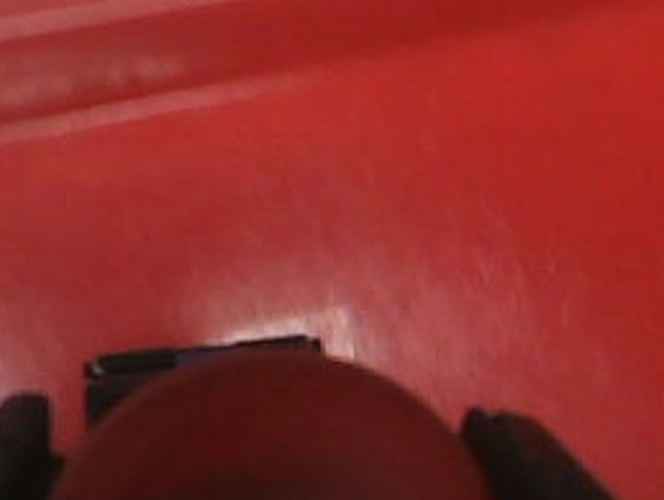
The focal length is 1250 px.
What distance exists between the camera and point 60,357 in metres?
0.238

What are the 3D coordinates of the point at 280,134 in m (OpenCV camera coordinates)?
(-0.010, -0.023, 0.248)

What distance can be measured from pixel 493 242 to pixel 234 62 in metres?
0.063

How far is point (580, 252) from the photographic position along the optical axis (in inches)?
10.07

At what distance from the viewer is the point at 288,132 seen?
9.79 inches

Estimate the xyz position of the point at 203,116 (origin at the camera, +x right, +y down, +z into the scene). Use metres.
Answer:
(-0.025, -0.026, 0.246)

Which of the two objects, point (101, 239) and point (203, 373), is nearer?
point (203, 373)

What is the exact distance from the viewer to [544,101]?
258 millimetres

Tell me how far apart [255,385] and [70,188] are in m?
0.149

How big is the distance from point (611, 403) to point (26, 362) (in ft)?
0.375

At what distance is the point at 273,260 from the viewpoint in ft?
0.807

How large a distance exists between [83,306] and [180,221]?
0.025 metres

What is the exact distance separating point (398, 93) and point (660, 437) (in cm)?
8.5

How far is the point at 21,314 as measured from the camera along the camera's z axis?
0.237m

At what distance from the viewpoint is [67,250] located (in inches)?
9.45

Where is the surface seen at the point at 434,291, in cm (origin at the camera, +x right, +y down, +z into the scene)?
(2.0, 0.8, 25.0)

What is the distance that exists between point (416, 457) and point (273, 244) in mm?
148

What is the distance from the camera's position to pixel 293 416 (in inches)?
3.88

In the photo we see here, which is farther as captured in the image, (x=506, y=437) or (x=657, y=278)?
(x=657, y=278)

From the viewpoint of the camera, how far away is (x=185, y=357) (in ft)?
0.718

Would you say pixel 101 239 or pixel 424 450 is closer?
pixel 424 450
